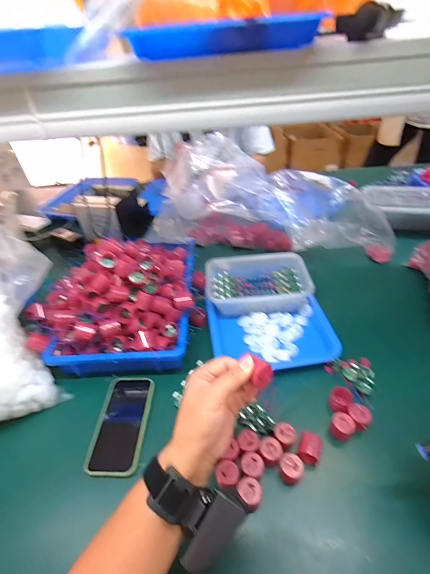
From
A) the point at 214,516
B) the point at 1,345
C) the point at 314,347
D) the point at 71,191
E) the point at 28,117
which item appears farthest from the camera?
the point at 71,191

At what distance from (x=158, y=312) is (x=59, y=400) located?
8.93 inches

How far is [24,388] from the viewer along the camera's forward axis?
480 millimetres

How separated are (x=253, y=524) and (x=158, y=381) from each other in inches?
9.83

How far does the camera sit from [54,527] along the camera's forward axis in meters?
0.647

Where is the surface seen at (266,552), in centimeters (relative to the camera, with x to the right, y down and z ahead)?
(6.1, 31.3, 35.1)

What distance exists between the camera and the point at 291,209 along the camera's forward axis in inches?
31.63

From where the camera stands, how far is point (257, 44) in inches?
13.82

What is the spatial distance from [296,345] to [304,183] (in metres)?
0.392

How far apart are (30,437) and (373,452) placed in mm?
637

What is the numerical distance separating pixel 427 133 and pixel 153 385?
2206 mm

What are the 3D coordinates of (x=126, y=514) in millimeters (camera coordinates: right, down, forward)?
(-83, 214, 280)

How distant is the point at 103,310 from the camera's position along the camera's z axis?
1.728 ft

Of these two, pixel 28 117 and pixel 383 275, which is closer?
pixel 28 117

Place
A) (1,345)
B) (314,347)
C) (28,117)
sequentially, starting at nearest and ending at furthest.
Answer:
(28,117), (1,345), (314,347)

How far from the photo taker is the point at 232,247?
33.20 inches

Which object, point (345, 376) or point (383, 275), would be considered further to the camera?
point (383, 275)

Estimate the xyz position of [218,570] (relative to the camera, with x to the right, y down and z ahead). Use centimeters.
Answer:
(0.4, 32.3, 33.9)

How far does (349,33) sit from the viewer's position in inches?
13.78

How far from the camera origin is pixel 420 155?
1.970 meters

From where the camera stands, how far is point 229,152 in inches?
34.37

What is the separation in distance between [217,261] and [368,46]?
1.450 feet
